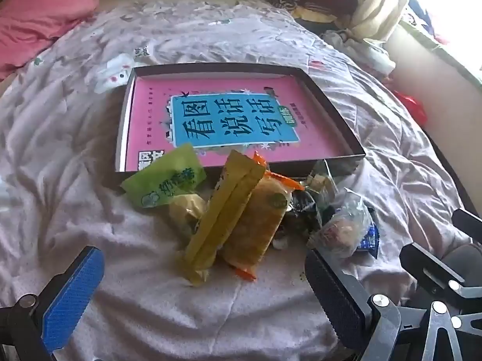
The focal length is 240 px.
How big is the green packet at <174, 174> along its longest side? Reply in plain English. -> The maximum extent of the green packet at <174, 174> is roughly 0.077 meters.
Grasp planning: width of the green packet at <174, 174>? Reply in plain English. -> The span of the green packet at <174, 174> from edge to edge is 0.040 meters.
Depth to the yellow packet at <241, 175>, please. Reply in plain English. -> Relative to the camera, the yellow packet at <241, 175> sits at a depth of 0.184 meters.
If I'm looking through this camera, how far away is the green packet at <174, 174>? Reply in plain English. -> In camera coordinates, the green packet at <174, 174> has a depth of 0.228 meters.
